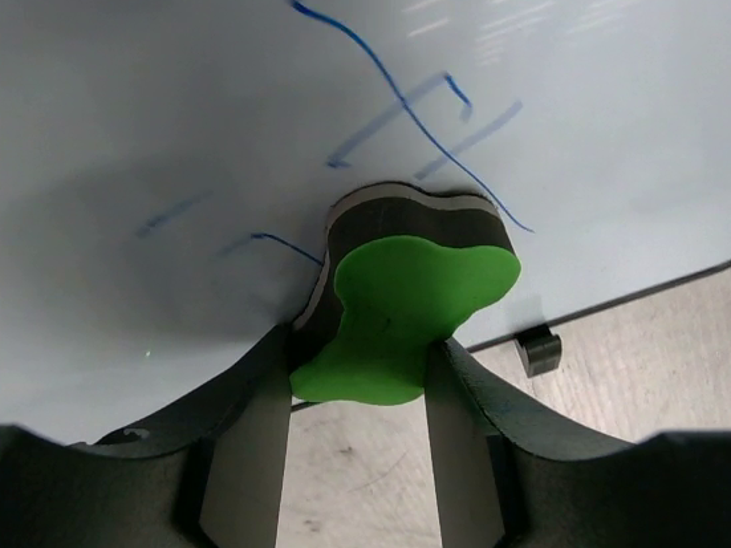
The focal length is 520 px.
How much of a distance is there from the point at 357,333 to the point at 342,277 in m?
0.02

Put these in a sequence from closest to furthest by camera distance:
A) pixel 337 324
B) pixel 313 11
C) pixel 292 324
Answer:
1. pixel 313 11
2. pixel 337 324
3. pixel 292 324

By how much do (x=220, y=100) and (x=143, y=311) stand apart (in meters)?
0.06

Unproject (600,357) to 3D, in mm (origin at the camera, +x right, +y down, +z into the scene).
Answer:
(105, 37, 232)

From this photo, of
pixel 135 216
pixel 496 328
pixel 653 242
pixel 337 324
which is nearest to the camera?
pixel 135 216

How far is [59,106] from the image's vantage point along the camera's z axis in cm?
7.5

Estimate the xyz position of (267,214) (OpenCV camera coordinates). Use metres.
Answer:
(-0.020, -0.012, 0.106)

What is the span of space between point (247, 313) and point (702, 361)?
0.21 m

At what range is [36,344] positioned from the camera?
123mm

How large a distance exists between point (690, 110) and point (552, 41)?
1.92 inches

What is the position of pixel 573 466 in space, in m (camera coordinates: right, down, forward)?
(0.018, 0.017, 0.044)

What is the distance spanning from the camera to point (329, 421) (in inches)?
9.35

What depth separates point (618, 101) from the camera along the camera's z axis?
0.350ft

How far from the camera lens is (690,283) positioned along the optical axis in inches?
8.67

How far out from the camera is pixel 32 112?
7.5 centimetres

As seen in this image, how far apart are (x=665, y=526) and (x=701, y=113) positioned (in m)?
0.11

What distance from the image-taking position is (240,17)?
2.78 inches

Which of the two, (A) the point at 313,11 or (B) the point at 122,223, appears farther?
(B) the point at 122,223

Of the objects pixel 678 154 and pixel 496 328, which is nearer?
pixel 678 154

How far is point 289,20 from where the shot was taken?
0.07 metres

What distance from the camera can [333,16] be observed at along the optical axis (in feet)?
0.24

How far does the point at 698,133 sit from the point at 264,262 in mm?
108

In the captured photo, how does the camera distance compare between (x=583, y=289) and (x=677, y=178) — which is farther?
(x=583, y=289)
